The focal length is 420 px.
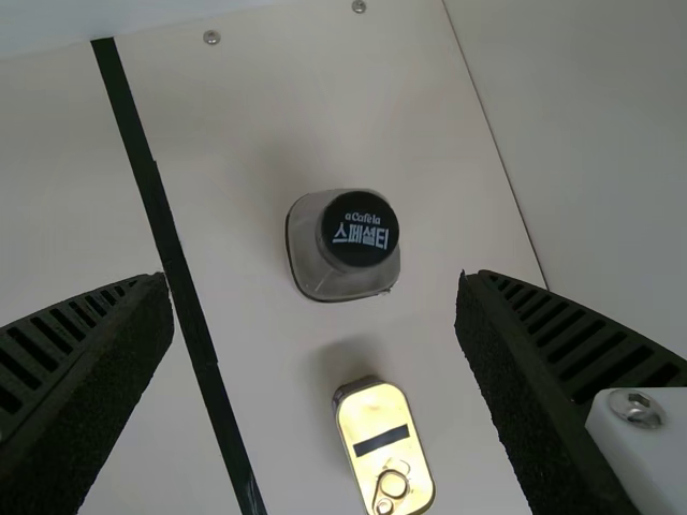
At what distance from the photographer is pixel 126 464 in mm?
323

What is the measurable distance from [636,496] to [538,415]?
0.057 feet

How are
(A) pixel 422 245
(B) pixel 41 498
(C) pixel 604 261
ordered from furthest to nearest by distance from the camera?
(A) pixel 422 245 > (C) pixel 604 261 > (B) pixel 41 498

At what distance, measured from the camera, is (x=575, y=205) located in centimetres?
33.5

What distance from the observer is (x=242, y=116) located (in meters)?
0.366

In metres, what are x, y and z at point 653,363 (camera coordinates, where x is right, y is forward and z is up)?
(0.054, 0.073, -0.019)

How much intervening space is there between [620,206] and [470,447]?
9.10 inches

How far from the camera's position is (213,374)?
1.115 feet

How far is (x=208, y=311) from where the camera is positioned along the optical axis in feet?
1.130

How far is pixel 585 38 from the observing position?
0.917ft

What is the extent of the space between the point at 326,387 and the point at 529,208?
24.4 cm

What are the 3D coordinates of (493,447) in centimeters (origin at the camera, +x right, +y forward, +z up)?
(13.1, 36.9, -16.9)

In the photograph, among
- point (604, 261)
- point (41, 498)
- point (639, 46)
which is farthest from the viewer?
point (604, 261)

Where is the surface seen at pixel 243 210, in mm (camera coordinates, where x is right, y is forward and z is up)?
(-86, 358, 39)

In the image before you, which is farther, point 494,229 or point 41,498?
point 494,229

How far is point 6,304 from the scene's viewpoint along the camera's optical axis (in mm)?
322

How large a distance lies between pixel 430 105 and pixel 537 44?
103 millimetres

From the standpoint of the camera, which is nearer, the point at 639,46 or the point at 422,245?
the point at 639,46

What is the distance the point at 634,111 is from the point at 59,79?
43.1 cm

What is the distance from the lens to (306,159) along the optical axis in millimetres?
371

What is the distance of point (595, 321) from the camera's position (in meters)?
0.084

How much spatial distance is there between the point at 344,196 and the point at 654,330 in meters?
0.258
